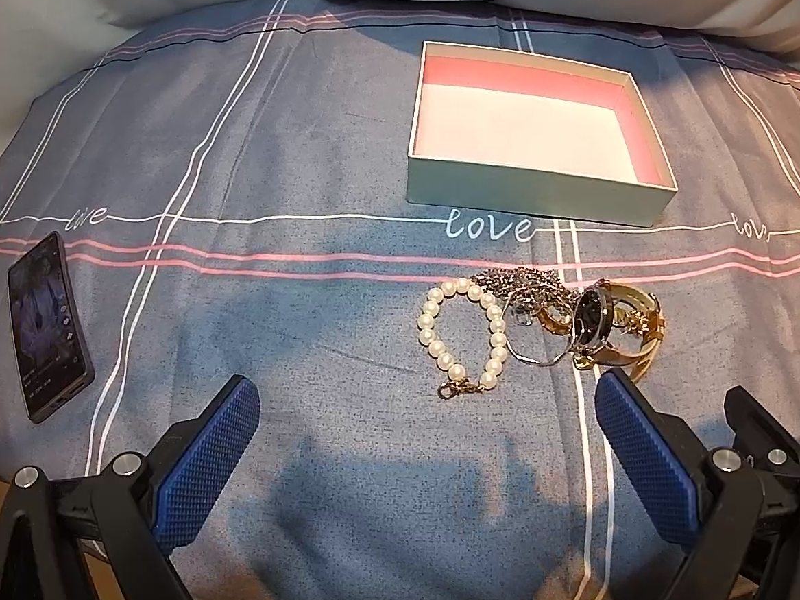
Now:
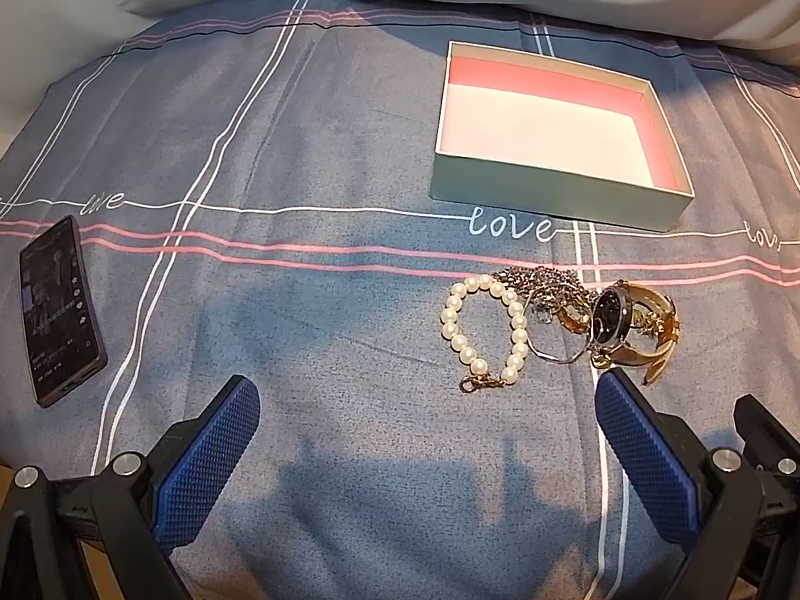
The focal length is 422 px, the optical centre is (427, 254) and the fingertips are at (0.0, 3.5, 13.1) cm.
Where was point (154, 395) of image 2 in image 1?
[139, 409]
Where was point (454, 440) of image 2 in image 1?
[433, 447]
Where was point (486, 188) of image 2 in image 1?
[463, 190]
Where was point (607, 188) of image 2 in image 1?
[587, 185]
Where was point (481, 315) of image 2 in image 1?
[458, 320]
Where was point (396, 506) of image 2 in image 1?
[376, 514]
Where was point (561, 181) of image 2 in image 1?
[540, 180]
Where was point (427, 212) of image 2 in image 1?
[402, 216]
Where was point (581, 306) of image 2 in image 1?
[562, 306]
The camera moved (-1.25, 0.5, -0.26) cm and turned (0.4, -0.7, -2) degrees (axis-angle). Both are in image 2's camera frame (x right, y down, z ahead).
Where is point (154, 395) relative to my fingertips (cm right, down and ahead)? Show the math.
Same point in image 1: (139, 409)
Lens distortion: too large to triangulate
Estimated depth ≈ 21.3 cm
Right of the camera ≈ -17.1 cm
Down from the camera ≈ 8.9 cm
From the fingertips = (right, down, depth) - fingertips = (-17.1, 8.9, 21.3) - (0.0, 3.5, 13.1) = (-17.1, 5.4, 8.2) cm
Between the fingers? no
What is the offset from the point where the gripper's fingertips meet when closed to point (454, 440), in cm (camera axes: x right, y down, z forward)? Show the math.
Same point in image 1: (433, 447)
Lens distortion: too large to triangulate
Estimated depth ≈ 21.1 cm
Right of the camera ≈ 1.5 cm
Down from the camera ≈ 10.0 cm
From the fingertips = (right, down, depth) - fingertips = (1.5, 10.0, 21.1) - (0.0, 3.5, 13.1) = (1.5, 6.5, 8.0) cm
Between the fingers? no
